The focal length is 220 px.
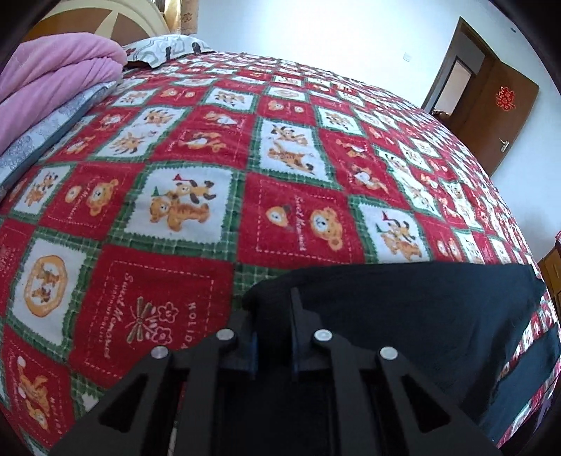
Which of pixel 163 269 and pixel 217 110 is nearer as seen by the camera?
pixel 163 269

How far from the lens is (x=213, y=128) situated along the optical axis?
0.228 m

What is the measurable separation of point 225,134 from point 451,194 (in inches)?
16.74

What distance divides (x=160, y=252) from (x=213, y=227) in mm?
40

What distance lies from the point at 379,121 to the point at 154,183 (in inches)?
20.08

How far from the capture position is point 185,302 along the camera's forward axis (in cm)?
11.0

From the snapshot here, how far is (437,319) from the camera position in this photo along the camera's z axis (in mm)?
128

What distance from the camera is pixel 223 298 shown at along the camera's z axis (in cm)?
11.7

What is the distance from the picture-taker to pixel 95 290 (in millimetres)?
98

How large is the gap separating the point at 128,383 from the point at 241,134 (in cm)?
25.3

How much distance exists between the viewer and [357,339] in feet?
0.372

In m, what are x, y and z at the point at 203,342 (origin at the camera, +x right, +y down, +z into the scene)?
(-0.026, 0.038, 0.069)

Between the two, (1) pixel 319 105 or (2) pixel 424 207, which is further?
(1) pixel 319 105

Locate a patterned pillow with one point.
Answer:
(165,49)

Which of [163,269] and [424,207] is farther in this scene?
[424,207]

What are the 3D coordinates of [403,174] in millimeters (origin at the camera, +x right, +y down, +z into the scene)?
(200, -99, 276)

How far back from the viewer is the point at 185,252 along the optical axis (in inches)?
5.03

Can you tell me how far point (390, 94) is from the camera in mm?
981

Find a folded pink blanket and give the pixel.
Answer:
[60, 77]
